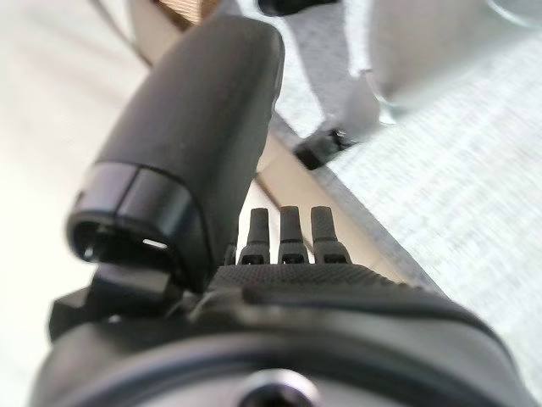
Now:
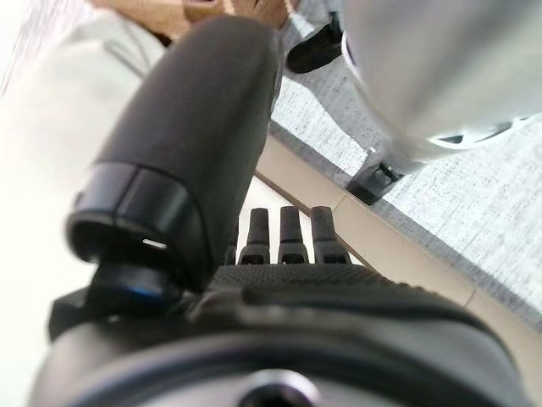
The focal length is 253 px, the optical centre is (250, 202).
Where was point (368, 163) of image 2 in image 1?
[322, 128]
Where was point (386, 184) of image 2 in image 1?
[334, 153]
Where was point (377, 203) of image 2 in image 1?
[323, 172]
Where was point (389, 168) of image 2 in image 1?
[340, 137]
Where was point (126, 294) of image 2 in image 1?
on the gripper
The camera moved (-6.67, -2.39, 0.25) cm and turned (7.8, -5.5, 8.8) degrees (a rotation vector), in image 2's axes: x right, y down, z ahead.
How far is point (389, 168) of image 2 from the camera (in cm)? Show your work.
Match in image 1: (340, 137)
Lens distortion: small
Without the rotation = (340, 137) rotated by (-7.8, 5.5, -8.8) degrees = (357, 156)
Shift in x = 357 − 389 = -32 px
Pixels from centre = 357 − 250 = 107 px
Depth = (focal length × move right − pixels from centre × move ahead) ÷ shift = (253 × (-6.67) − 107 × 0.25) ÷ (-32) = (-1687.51 − 26.75) ÷ (-32) = -1714.26 ÷ (-32) = 53.6 cm
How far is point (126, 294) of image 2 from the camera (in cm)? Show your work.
Match in image 1: it moves with the camera, so can't triangulate
Depth by eye ≈ 5.2 cm
